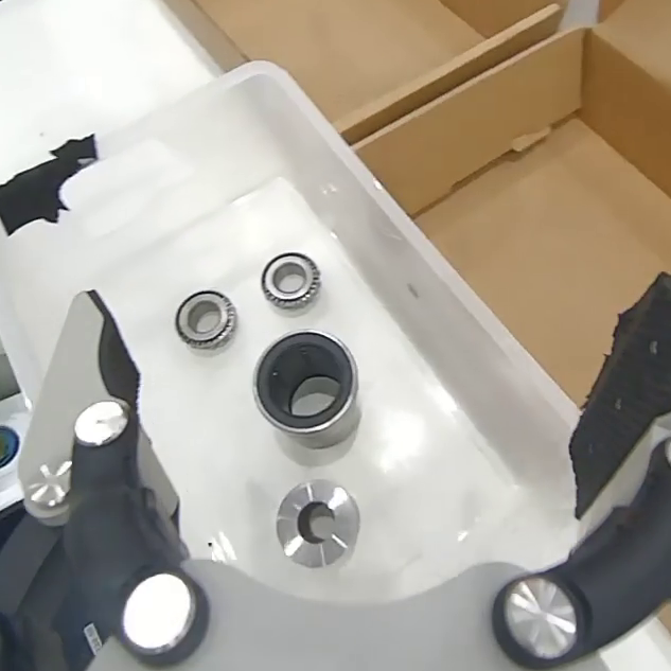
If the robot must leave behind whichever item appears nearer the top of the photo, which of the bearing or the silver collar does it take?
The silver collar.

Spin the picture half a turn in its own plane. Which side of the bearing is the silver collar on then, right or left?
Left.

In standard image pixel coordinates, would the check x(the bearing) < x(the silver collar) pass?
Yes.

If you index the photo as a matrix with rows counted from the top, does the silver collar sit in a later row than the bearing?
Yes.

